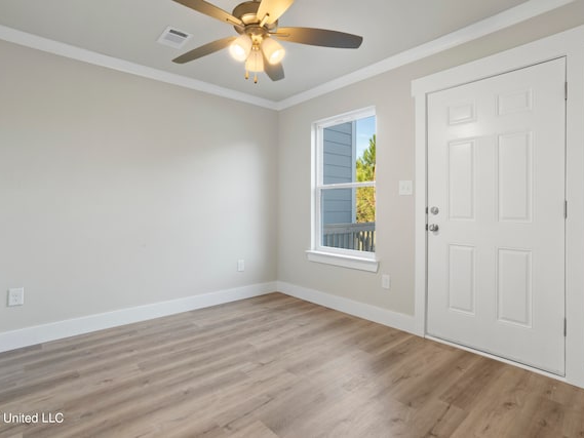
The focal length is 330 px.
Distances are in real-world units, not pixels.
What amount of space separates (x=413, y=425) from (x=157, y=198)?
289 cm

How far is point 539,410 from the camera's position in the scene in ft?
5.76

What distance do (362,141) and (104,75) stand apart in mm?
2541

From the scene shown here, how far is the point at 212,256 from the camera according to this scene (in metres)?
3.75

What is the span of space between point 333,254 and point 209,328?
148 cm

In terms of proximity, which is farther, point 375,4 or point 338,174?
point 338,174

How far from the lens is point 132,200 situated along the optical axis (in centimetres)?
321

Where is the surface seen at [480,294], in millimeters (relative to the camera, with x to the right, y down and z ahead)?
(1424, 572, 2434)

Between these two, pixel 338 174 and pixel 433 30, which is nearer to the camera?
pixel 433 30

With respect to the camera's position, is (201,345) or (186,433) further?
(201,345)

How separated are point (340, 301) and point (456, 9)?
273 centimetres

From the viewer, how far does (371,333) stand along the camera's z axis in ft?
9.42

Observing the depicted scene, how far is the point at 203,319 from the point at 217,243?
0.87 meters

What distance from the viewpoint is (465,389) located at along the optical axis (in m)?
1.98

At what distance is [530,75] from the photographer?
7.13ft

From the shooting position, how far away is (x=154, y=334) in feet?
9.58

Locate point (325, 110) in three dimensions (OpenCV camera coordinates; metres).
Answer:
(0.38, -1.22, 3.69)

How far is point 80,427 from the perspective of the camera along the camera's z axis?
1687 millimetres

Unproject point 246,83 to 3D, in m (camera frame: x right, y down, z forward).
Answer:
(-0.49, -1.49, 3.62)

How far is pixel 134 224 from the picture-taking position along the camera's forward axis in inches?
127

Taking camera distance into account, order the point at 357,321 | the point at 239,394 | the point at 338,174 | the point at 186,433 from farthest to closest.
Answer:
the point at 338,174 > the point at 357,321 > the point at 239,394 > the point at 186,433

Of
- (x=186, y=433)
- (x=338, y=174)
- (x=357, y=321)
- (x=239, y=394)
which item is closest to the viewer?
(x=186, y=433)

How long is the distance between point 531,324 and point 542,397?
48cm
